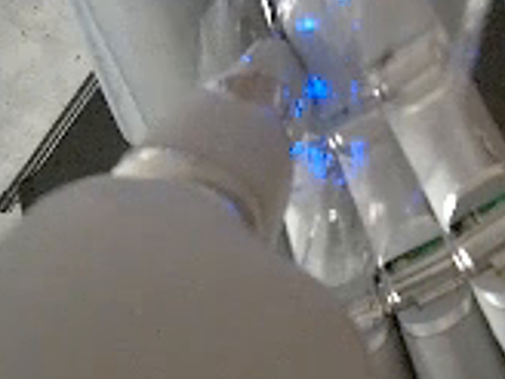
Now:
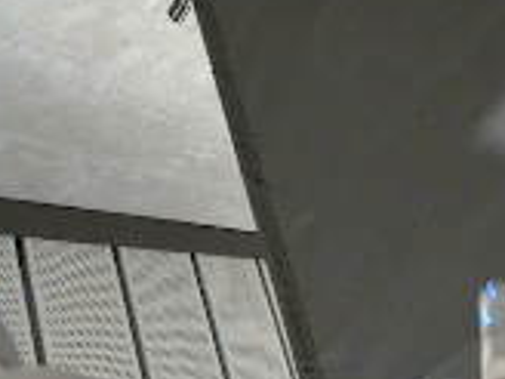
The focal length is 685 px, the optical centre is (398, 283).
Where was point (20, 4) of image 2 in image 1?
out of view
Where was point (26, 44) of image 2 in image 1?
out of view
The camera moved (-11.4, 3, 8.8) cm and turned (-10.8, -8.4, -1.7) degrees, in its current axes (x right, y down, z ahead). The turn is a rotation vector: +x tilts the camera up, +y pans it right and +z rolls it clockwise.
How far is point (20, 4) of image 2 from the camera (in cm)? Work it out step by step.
In image 1: out of view, so can't triangulate
Estimated depth ≈ 101.1 cm
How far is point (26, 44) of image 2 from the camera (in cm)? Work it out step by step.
In image 1: out of view, so can't triangulate
Estimated depth ≈ 107.0 cm
